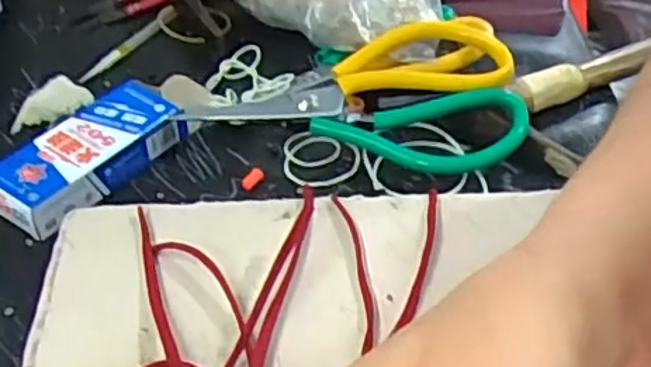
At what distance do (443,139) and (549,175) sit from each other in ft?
0.21

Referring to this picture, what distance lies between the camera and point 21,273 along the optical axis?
1.284 feet

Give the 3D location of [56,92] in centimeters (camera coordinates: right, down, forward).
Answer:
(-16.1, -5.5, 48.5)

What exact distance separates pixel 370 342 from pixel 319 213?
3.11 inches

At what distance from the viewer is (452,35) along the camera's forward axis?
477 mm

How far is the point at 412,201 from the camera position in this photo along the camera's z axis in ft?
1.29

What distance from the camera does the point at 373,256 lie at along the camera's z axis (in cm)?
36.1

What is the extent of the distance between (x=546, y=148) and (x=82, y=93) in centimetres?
27.8

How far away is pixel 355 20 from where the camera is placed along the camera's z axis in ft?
1.59

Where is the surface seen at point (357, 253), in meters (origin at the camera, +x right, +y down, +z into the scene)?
(0.015, 0.032, 0.363)

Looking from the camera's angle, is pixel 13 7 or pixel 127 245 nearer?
pixel 127 245

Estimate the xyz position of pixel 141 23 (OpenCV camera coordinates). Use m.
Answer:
(-0.125, -0.109, 0.548)

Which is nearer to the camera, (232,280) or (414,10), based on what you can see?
(232,280)

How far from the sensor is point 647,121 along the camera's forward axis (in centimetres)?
24.5

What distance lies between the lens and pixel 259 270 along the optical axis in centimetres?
35.8

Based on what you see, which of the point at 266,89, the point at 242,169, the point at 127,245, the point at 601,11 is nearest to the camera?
the point at 127,245

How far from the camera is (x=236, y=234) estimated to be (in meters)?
0.38

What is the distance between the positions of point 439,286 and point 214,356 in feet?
0.34

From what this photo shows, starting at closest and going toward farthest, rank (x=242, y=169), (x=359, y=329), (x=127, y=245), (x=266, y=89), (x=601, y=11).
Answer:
(x=359, y=329), (x=127, y=245), (x=242, y=169), (x=266, y=89), (x=601, y=11)

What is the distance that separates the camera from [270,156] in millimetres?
454

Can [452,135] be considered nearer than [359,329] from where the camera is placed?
No

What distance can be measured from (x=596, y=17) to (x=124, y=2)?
1529 millimetres

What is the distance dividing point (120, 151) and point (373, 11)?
0.17 metres
